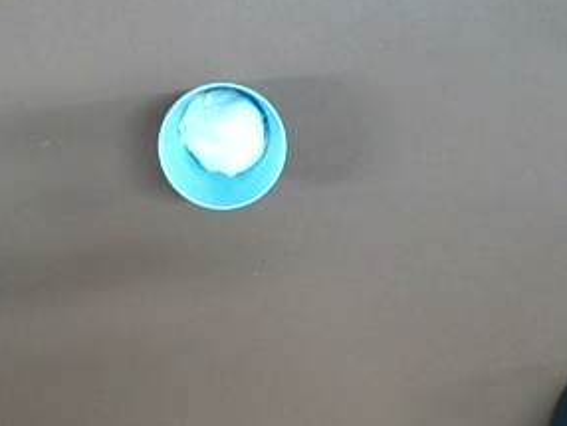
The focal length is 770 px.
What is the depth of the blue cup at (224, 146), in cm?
51.5
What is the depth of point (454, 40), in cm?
51.1
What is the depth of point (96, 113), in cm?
53.6
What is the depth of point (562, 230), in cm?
54.2
